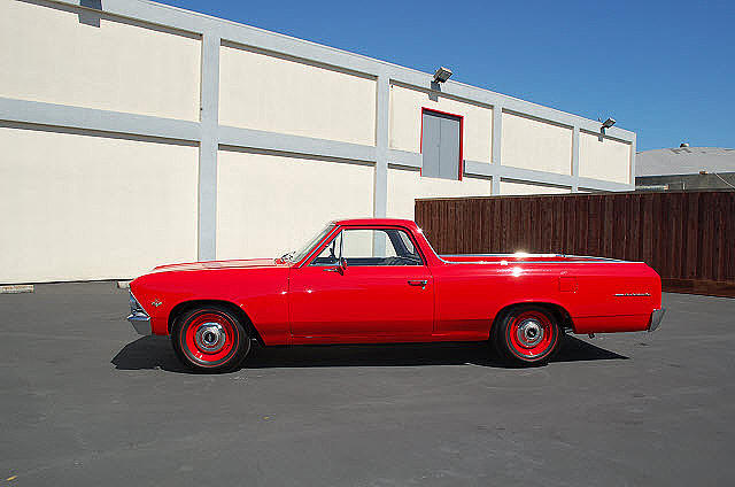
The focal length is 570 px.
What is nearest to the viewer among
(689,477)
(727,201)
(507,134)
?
(689,477)

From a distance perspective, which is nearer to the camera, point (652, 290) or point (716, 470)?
point (716, 470)

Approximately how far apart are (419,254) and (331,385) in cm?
166

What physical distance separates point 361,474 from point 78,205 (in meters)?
12.4

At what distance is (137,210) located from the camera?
1430 cm

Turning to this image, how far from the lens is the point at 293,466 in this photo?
133 inches

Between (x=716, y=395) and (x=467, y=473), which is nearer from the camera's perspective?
(x=467, y=473)

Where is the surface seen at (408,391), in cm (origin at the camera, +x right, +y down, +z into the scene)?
(36, 129, 501)

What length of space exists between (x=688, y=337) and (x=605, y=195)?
701 cm

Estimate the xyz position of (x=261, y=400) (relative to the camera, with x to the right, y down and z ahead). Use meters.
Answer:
(-0.87, 1.29, 4.71)

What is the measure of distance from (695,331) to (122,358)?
740 cm

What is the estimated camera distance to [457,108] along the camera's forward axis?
866 inches

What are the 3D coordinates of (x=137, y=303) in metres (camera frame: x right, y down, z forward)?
(-2.27, 0.59, 5.65)

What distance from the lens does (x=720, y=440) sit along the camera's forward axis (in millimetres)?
3836

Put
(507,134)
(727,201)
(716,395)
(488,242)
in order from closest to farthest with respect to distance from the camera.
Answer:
(716,395), (727,201), (488,242), (507,134)

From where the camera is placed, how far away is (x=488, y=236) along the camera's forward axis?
16828mm

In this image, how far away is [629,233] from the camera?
13.5 meters

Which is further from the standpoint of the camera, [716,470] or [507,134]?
[507,134]

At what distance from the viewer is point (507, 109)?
23922mm

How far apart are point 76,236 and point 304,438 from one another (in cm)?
1165

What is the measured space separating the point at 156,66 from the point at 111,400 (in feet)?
38.9

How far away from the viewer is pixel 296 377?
5.46m

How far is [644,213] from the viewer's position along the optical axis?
13164mm
